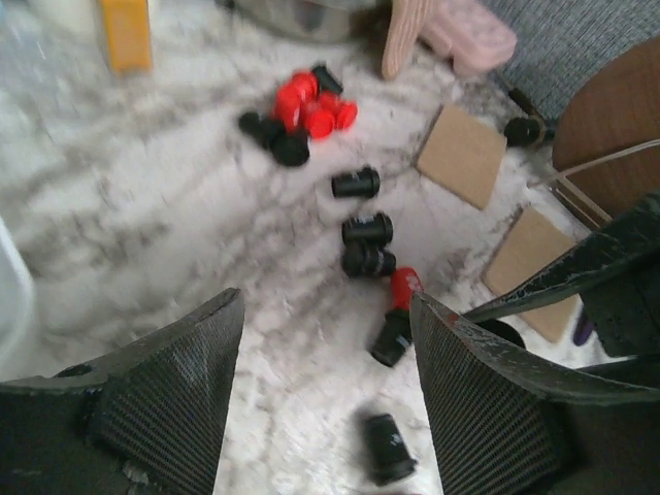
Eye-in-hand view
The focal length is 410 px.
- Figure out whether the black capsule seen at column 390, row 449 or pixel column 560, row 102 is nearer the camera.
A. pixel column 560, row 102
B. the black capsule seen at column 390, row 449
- B. the black capsule seen at column 390, row 449
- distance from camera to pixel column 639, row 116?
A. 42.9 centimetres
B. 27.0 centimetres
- A. 42.9 centimetres
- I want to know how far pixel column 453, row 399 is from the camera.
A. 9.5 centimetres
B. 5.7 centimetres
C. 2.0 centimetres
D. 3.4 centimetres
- A. 9.5 centimetres
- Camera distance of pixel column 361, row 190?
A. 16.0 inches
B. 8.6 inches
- A. 16.0 inches
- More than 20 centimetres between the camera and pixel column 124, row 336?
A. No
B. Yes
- B. Yes
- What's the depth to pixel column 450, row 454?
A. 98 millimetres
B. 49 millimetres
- A. 98 millimetres
